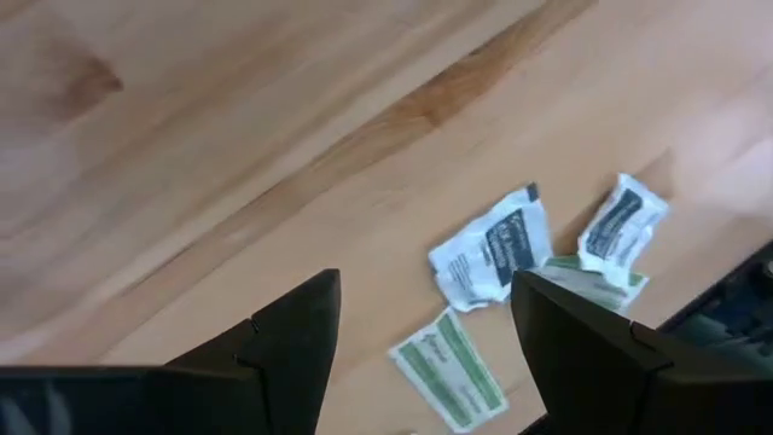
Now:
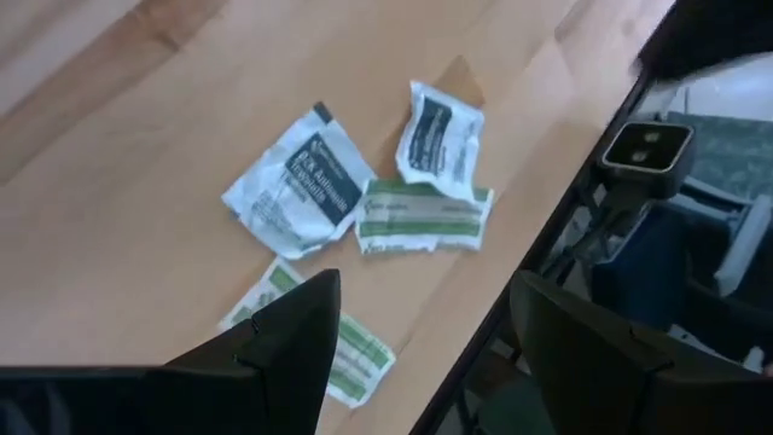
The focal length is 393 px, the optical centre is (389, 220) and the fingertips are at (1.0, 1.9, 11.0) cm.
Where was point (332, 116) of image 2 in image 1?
[539, 195]
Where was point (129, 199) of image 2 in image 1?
[361, 245]
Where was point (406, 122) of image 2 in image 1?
[597, 208]
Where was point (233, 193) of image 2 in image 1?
[439, 251]
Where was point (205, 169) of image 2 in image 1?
[424, 228]
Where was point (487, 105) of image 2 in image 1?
[675, 199]
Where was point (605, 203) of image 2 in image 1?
[754, 314]
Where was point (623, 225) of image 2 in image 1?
[771, 346]
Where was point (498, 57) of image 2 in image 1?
[706, 153]
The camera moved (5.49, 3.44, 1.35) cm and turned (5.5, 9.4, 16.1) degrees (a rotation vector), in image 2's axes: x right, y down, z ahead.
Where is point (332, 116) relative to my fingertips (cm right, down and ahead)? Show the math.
Match in image 1: (539, 195)
Lens distortion: small
Without the rotation = (539, 195) rotated by (-5.5, -9.4, -16.1) degrees = (462, 203)
Parallax in x = 462 - 332 = 130 px
Pixels from centre = 462 - 389 = 73 px
Depth = (focal length * move right - pixels from centre * move ahead) / parallax = (393 * 5.49 - 73 * 1.35) / 130 = (2157.57 - 98.55) / 130 = 2059.02 / 130 = 15.8 cm
Right of the camera = (x - centre x) * depth / focal length = (332 - 389) * 15.8 / 393 = -2.3 cm
Down from the camera = (y - centre y) * depth / focal length = (116 - 220) * 15.8 / 393 = -4.2 cm
Offset = (right, down, depth) - fingertips = (-2.3, -4.2, 15.8) - (1.0, 1.9, 11.0) = (-3.3, -6.1, 4.8) cm
Between the fingers? no
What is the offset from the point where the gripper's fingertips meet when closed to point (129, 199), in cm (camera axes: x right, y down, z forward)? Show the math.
Match in image 1: (361, 245)
Lens distortion: small
Without the rotation = (361, 245) rotated by (-5.5, -9.4, -16.1) degrees = (309, 300)
Parallax in x = 309 - 129 = 180 px
Pixels from centre = 309 - 389 = -80 px
Depth = (focal length * move right - pixels from centre * move ahead) / parallax = (393 * 5.49 - (-80) * 1.35) / 180 = (2157.57 - (-108)) / 180 = 2265.57 / 180 = 12.6 cm
Right of the camera = (x - centre x) * depth / focal length = (129 - 389) * 12.6 / 393 = -8.3 cm
Down from the camera = (y - centre y) * depth / focal length = (199 - 220) * 12.6 / 393 = -0.7 cm
Offset = (right, down, depth) - fingertips = (-8.3, -0.7, 12.6) - (1.0, 1.9, 11.0) = (-9.3, -2.6, 1.6) cm
Between the fingers? no
